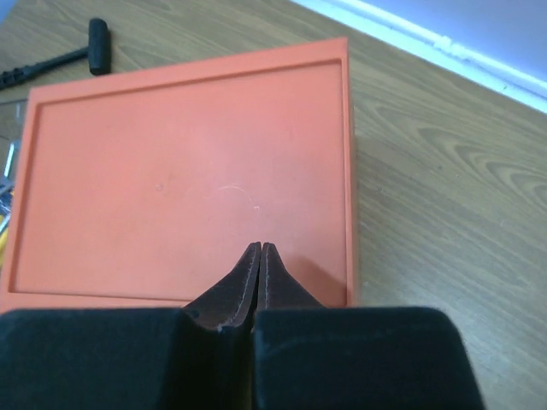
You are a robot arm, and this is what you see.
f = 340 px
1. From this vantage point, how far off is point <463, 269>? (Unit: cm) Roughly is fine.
Estimated at 28 centimetres.
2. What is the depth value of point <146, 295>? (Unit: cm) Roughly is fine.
19 centimetres or so.
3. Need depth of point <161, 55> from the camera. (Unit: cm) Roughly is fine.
The camera is 41 centimetres from point <161, 55>.
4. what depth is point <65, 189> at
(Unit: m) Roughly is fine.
It's about 0.21 metres away.
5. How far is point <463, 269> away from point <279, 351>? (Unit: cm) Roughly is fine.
Straight line: 30 centimetres.
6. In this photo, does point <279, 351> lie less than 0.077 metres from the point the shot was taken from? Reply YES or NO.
YES
